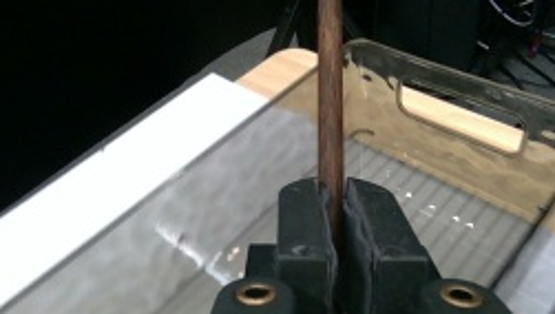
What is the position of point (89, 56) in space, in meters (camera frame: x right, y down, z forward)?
(-0.471, -0.251, 1.222)

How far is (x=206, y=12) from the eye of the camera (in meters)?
1.434

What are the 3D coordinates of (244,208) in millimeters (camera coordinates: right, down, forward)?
(-21, 33, 304)

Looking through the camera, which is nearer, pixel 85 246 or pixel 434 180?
pixel 85 246

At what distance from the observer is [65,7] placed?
1.129m

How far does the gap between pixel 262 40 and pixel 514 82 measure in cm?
79.1

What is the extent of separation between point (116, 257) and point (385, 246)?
19.6 centimetres

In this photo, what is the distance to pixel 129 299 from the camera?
25.9 cm

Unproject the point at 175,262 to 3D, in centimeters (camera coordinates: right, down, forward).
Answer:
(-5.9, 6.1, 27.6)

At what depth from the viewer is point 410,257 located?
72 millimetres

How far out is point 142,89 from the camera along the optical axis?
1.383 m

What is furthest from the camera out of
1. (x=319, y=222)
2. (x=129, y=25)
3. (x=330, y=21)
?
(x=129, y=25)

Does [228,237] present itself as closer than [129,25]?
Yes

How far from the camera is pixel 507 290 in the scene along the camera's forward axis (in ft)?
0.817

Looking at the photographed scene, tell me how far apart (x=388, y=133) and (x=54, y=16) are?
101.8cm

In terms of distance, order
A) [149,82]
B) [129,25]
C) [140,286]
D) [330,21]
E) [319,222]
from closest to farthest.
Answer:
[319,222], [330,21], [140,286], [129,25], [149,82]

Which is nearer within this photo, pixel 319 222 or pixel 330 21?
pixel 319 222

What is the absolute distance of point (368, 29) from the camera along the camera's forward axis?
141.8 centimetres

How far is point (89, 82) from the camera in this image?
1.253 meters

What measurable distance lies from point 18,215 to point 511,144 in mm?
361

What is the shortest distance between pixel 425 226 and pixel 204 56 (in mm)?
1298

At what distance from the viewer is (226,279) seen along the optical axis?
11.25 inches

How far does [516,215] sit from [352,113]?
0.129m
